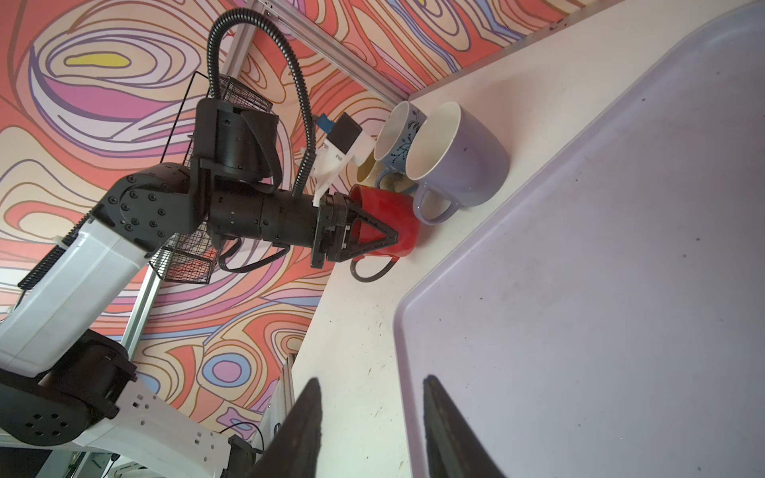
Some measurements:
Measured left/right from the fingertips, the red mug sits 28mm to the right.
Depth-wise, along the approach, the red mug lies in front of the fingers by 259mm.
